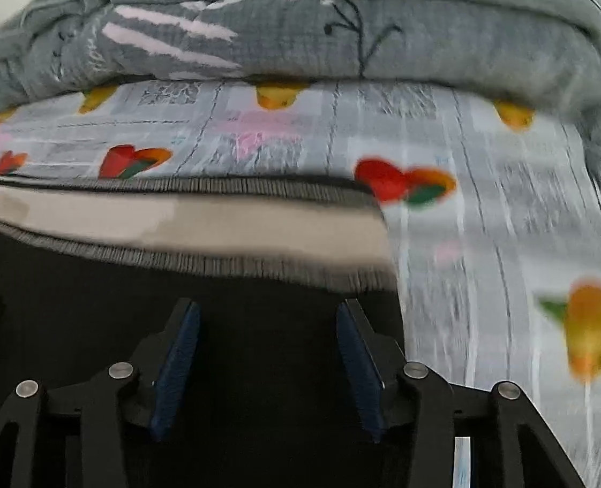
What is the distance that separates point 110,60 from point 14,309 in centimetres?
31.7

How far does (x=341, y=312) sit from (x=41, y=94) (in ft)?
1.87

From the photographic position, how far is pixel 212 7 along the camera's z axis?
0.843 ft

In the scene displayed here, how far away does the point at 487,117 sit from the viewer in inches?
10.48

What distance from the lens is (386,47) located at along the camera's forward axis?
0.25 meters

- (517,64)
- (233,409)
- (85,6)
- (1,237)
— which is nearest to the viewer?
(233,409)

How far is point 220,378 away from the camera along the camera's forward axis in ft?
0.36

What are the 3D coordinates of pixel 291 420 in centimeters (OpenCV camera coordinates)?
(-0.2, 6.0, 10.2)

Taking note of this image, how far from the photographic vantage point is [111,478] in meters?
0.04

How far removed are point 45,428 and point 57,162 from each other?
13.81 inches

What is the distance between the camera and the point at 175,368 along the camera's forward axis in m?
0.08

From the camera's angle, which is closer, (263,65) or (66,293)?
(66,293)

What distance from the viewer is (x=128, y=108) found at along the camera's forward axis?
318 millimetres

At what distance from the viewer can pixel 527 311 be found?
0.522ft

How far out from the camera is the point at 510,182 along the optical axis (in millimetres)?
238

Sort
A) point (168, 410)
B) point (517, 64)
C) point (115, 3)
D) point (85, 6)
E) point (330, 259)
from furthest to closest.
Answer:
point (85, 6) → point (115, 3) → point (517, 64) → point (330, 259) → point (168, 410)

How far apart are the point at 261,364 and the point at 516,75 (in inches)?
12.44

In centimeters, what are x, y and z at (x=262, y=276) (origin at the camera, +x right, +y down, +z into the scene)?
(-1.5, 1.3, 12.7)

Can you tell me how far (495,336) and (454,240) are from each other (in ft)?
0.23

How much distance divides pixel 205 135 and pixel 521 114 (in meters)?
0.31

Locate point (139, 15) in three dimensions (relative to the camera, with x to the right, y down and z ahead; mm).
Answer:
(-170, -248, 265)

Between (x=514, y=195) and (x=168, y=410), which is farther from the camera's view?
(x=514, y=195)

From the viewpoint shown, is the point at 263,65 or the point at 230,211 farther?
the point at 263,65
